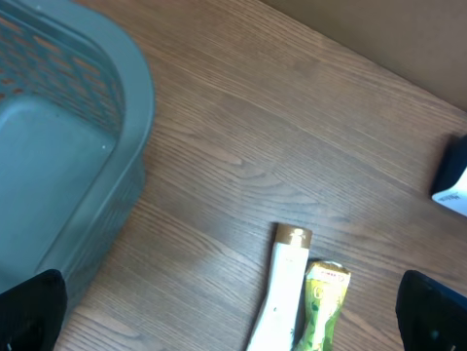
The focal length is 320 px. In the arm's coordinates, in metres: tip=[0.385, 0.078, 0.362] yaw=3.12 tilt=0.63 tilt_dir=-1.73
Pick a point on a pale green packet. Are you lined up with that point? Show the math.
Pale green packet: at (327, 277)
Spot straight below the gripper: (199, 242)
Offset right in the image ≈ 0.169 m
Offset up in the image ≈ -0.043 m
Image right, in the arm's axes = (cos(yaw), sin(yaw)) = (cos(3.12), sin(3.12)) = (-1.000, 0.022)
Image up, in the arm's axes = (-sin(yaw), cos(yaw)) = (-0.022, -1.000)
Move = offset right × image right + offset up × image up = 0.169 × (-1.000, 0.022) + (-0.043) × (-0.022, -1.000) = (-0.168, 0.047) m
Goal = tip + move = (0.385, 0.078) + (-0.168, 0.047) = (0.217, 0.125) m
Distance to move = √((-0.168)² + 0.047²) = 0.174 m
Lined up (within 0.02 m)? 0.174 ≥ 0.02, so no
